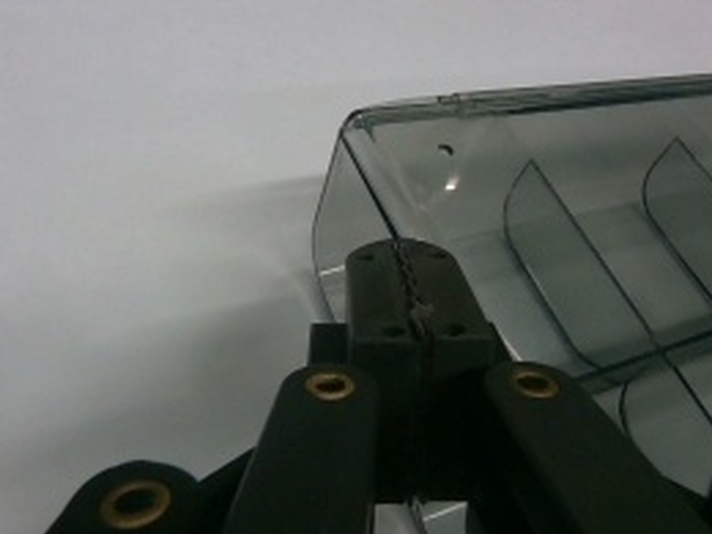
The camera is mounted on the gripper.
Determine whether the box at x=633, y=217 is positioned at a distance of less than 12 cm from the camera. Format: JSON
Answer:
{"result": false}
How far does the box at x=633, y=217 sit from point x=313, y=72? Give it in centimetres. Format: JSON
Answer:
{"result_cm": 11.8}
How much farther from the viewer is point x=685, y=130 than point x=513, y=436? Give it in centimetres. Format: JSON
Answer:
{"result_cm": 12.5}
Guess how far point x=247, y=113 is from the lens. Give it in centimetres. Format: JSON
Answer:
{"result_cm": 18.4}
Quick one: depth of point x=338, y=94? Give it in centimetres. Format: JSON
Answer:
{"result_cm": 20.1}
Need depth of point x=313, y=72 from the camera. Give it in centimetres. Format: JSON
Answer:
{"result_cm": 20.3}
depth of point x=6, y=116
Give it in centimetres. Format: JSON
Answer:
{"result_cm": 16.1}
